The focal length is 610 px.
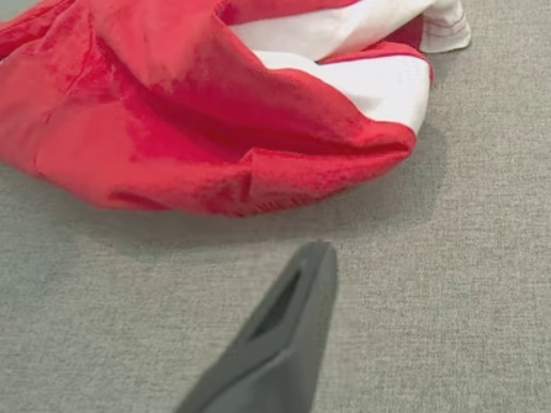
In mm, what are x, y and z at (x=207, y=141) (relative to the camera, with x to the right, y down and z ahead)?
(-26, -27, 268)

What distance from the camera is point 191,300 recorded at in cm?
26.6

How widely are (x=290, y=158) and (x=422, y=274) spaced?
0.226 ft

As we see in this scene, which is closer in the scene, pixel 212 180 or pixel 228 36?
pixel 228 36

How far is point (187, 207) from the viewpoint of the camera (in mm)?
257

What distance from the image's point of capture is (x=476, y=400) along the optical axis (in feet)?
0.662

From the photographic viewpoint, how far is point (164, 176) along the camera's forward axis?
257mm

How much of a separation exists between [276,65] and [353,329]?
0.355 ft

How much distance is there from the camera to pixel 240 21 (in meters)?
0.251

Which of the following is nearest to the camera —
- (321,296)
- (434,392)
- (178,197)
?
(321,296)

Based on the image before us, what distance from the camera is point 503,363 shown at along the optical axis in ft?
0.673

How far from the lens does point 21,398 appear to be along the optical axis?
10.54 inches

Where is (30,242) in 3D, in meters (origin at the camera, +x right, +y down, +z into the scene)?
(-0.110, 0.017, 0.317)

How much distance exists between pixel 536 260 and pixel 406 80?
89 millimetres

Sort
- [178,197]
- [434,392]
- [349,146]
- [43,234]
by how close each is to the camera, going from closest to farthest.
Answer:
1. [434,392]
2. [349,146]
3. [178,197]
4. [43,234]

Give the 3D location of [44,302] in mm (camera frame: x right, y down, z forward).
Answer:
(-95, 41, 291)

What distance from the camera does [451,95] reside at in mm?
295

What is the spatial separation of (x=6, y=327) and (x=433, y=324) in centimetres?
18.2

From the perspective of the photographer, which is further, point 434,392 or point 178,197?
point 178,197

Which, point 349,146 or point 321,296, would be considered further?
point 349,146

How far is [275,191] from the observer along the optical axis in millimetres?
243

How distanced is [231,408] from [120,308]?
0.206 meters
